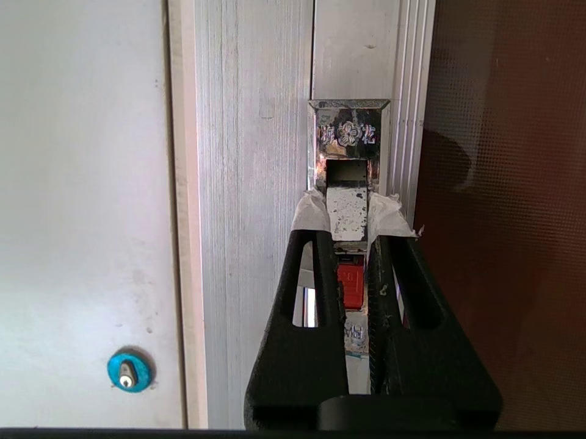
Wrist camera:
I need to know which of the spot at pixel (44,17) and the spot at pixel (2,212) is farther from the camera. The spot at pixel (2,212).
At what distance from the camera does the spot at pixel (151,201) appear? About 358 millimeters.
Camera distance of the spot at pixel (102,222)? About 370 millimeters.
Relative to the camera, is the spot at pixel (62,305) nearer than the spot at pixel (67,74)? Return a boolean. False
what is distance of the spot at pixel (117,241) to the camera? About 372 millimeters.
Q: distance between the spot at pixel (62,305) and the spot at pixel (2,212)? About 103 millimeters.
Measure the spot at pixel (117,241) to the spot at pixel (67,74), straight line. About 149 millimeters.
